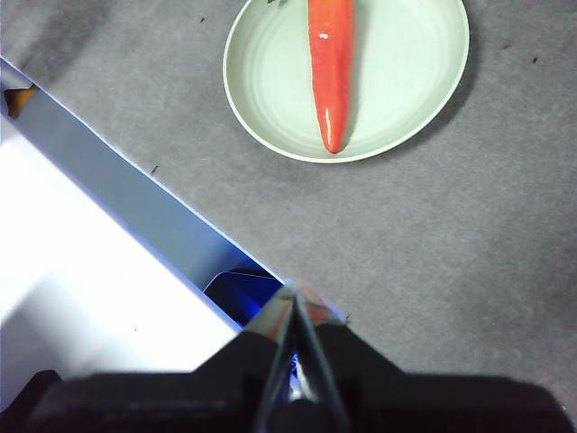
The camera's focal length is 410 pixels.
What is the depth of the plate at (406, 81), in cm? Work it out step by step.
Actual size ≈ 19.0 cm
Edge pixels: (224, 81), (459, 81)
Size in the image = 459 − 224 = 235 px
Distance = focal length × actual size ÷ size in the image = 410 × 19.0 ÷ 235 = 33.1 cm
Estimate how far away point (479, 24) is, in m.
0.332
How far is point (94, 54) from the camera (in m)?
0.423
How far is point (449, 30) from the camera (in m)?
0.321
